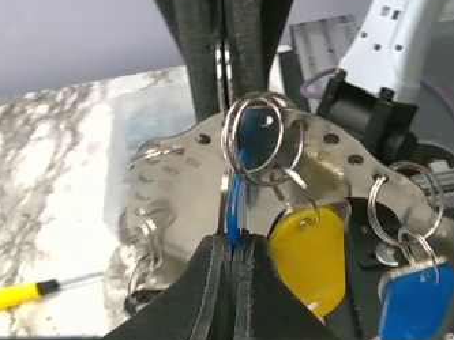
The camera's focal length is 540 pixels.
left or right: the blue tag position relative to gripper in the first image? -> right
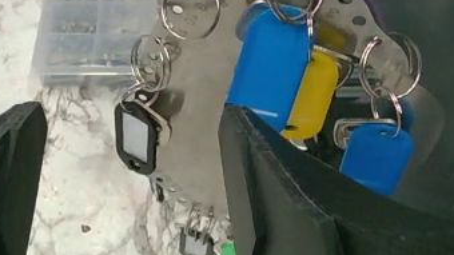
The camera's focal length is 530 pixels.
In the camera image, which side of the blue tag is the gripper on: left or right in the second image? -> left
